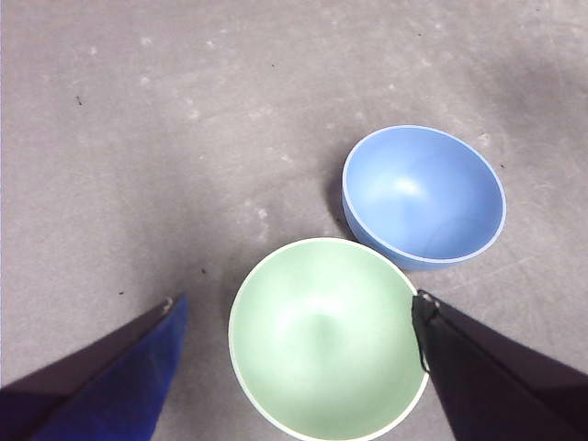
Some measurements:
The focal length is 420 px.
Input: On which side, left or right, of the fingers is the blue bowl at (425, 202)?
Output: Right.
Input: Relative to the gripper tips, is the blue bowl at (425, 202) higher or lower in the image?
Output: Higher.
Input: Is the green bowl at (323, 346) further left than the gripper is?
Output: No.
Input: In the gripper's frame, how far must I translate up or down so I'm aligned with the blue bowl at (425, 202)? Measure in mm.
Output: 65 millimeters down.
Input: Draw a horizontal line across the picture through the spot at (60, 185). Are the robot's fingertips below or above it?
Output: Below.
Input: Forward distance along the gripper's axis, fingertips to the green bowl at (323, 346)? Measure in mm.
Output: Approx. 186 millimeters.
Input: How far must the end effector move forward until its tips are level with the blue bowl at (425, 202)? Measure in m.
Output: Approx. 0.308 meters.
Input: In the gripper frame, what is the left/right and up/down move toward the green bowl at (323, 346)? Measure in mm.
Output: 20 millimeters to the right; 157 millimeters down.
